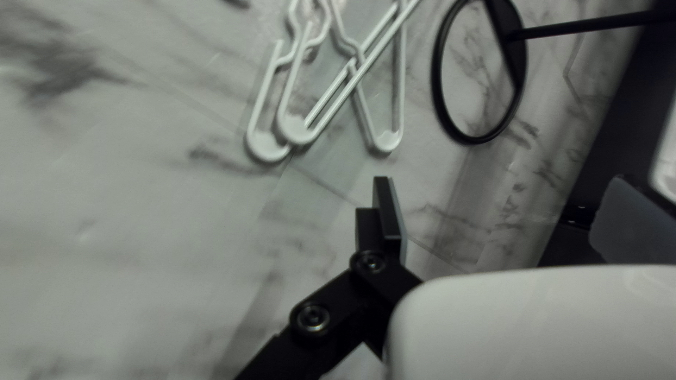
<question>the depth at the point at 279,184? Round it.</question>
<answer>About 10 in</answer>
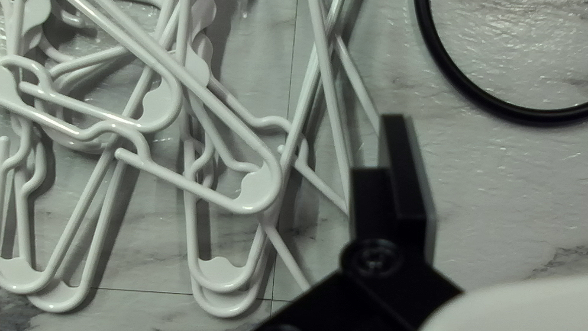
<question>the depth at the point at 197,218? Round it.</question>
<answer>About 14 in</answer>
